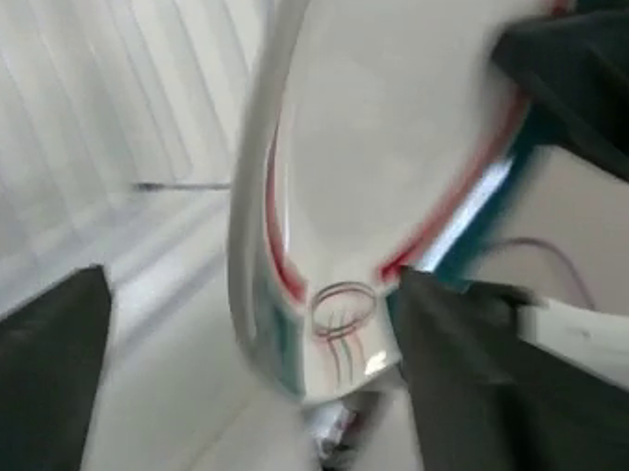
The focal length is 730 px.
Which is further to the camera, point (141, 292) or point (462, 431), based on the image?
point (141, 292)

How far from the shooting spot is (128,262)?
439 mm

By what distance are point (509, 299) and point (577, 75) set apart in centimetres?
35.1

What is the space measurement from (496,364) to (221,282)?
1.435 ft

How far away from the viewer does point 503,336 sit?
105mm

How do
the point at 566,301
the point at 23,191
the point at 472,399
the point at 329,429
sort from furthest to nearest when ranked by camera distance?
the point at 566,301 → the point at 329,429 → the point at 23,191 → the point at 472,399

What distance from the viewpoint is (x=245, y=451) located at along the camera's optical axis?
1.690 ft

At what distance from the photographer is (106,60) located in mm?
442

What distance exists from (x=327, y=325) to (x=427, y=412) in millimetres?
104

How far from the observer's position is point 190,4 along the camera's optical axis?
1.729 feet

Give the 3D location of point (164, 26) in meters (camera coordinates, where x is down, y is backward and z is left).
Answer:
(-0.146, -0.496, 0.105)

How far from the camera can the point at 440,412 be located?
0.115 metres

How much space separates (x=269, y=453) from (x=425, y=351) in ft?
1.444

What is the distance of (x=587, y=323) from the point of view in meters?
0.566

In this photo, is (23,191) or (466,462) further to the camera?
(23,191)

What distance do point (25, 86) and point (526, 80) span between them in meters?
0.270

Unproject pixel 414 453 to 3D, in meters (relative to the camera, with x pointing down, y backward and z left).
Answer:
(0.225, -0.773, -0.103)

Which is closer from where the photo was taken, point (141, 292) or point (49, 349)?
point (49, 349)

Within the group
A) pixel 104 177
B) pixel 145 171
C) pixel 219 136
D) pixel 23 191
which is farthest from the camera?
pixel 219 136

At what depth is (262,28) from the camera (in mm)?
620

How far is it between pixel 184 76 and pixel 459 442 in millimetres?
446

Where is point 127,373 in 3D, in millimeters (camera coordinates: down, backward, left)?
(81, -426, 110)

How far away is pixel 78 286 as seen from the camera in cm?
13.4
